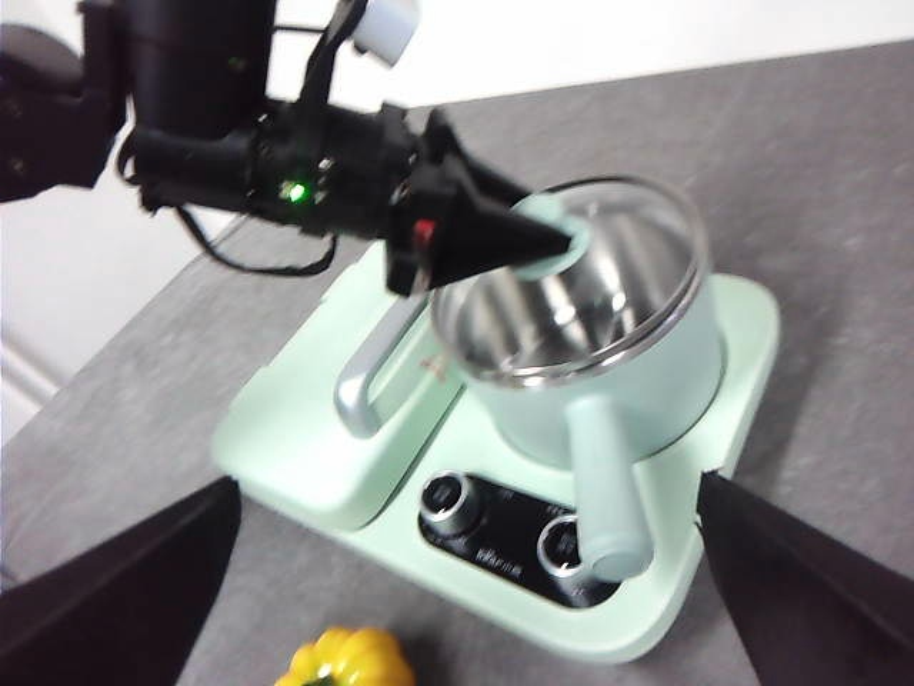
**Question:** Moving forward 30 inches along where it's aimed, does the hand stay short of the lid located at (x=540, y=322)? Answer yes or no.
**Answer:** No

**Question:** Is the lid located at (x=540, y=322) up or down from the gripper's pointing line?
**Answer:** In the gripper's own frame, pointing straight at the lid located at (x=540, y=322) requires the gripper to move down.

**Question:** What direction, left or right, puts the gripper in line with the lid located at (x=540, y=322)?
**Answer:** To reach the lid located at (x=540, y=322), the hand has to go right.

